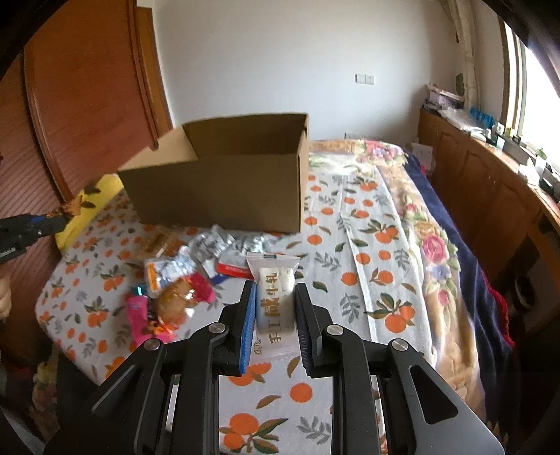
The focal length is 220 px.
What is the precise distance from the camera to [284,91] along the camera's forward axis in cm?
166.5

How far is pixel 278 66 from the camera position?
1504mm

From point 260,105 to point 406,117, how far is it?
4.671ft

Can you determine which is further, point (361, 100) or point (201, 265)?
point (361, 100)

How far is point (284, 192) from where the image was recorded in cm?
26.7

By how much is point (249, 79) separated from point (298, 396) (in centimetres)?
215.3

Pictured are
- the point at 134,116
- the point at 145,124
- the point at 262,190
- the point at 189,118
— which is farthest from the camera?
the point at 189,118

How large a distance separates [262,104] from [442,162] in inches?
66.08

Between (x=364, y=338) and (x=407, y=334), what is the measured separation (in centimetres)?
5.2

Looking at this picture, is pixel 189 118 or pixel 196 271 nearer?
pixel 196 271

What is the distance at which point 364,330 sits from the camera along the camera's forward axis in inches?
7.84

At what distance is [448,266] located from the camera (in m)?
0.512

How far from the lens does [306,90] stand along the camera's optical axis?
1628mm

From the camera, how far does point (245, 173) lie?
25.5 cm

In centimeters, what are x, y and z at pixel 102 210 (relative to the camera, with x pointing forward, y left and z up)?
(43.0, 45.0, 5.5)

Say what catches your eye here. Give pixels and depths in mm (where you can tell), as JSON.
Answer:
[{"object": "floral blanket", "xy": [431, 245], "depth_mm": 586}, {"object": "pink packet", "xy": [138, 319], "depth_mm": 194}, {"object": "brown pastry", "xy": [175, 301], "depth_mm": 211}, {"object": "wooden wardrobe", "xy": [88, 105]}, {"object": "orange-print cloth", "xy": [350, 280], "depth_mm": 249}]

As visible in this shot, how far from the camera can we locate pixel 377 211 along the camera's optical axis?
0.337 metres

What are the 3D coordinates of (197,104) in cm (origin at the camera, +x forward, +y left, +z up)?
(183.2, 78.6, 130.2)
